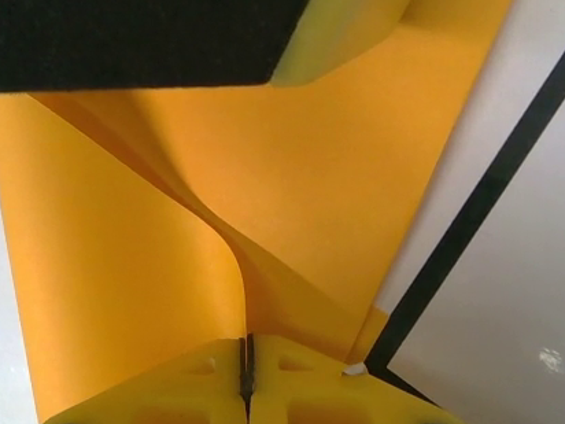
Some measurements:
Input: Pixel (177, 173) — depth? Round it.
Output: The depth is 10 centimeters.
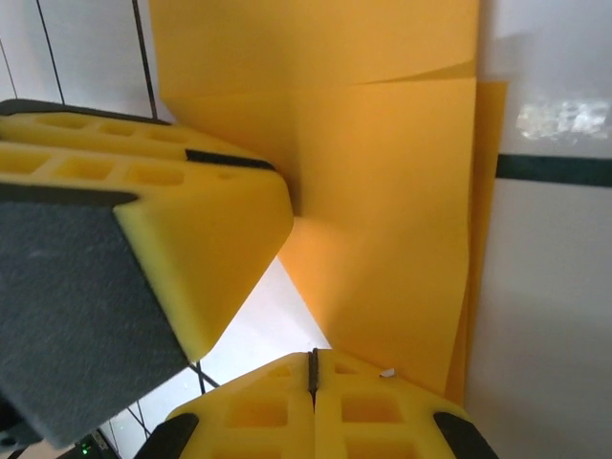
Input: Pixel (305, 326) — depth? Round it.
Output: The depth is 11 centimeters.
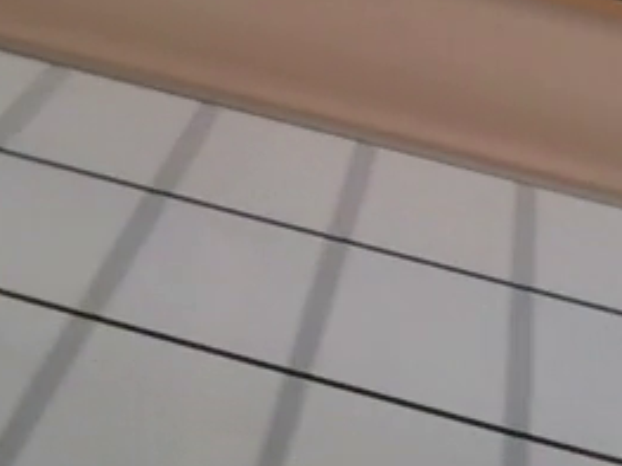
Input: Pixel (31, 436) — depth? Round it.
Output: The depth is 37 centimeters.
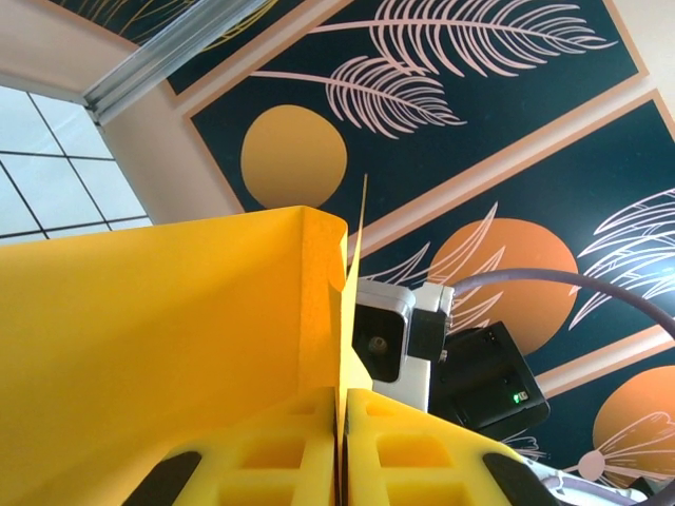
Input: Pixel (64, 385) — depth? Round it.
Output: The depth is 12 centimeters.
